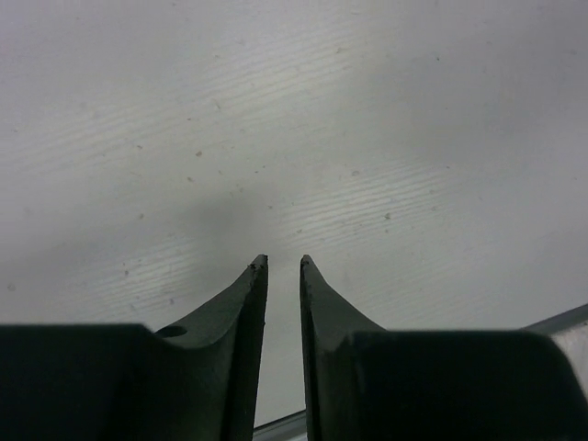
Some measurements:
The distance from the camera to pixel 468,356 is 3.3 cm.
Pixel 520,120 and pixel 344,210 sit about 12.9 cm from each other.
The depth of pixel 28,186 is 19.4 cm.
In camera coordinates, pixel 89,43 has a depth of 18.7 cm.
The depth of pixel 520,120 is 22.9 cm.
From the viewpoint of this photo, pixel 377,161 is 22.0 cm away.
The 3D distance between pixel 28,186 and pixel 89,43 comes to 8.4 cm.
